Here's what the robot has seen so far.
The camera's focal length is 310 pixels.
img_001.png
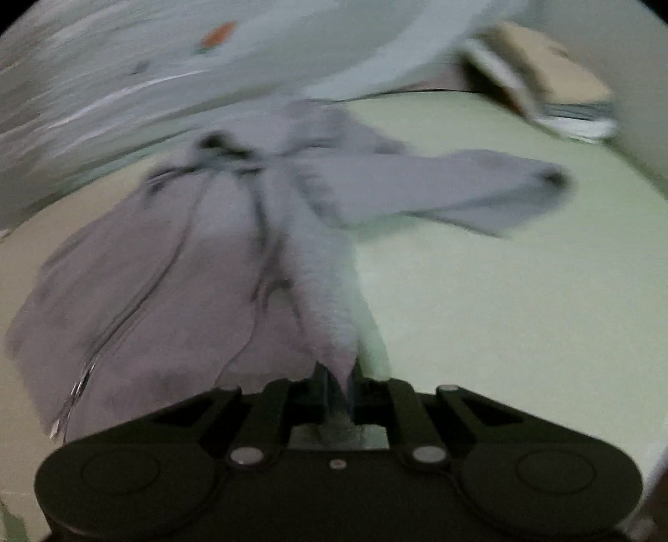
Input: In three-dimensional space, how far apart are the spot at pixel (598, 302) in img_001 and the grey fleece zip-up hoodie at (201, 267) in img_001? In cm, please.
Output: About 30.7 centimeters
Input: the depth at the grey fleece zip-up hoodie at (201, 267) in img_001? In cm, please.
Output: About 19.6 centimeters
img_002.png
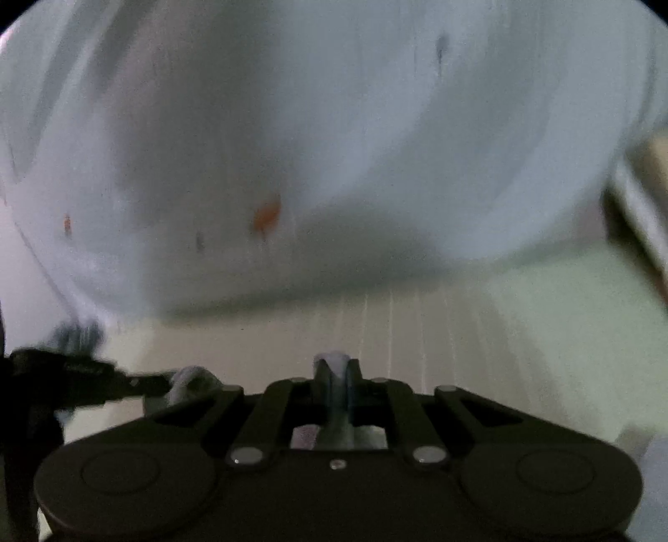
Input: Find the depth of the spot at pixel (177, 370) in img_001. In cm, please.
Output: About 15.2 centimeters
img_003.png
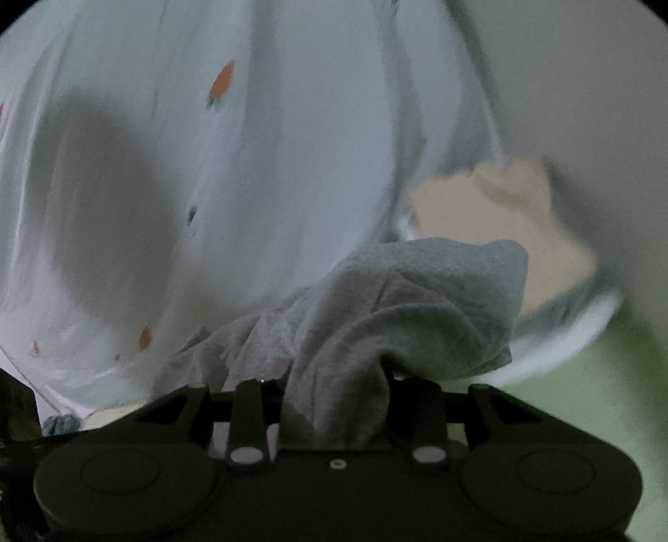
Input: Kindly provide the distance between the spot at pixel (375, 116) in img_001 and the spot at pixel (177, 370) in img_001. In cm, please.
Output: About 46.4 centimeters
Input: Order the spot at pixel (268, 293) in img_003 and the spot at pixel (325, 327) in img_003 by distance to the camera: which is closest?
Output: The spot at pixel (325, 327) in img_003
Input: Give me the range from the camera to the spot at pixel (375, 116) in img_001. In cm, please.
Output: About 44.8 centimeters
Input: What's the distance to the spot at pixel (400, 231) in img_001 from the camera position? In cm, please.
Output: About 23.4 centimeters
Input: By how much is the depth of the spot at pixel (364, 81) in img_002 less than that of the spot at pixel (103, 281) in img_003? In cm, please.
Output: 19.9 centimeters
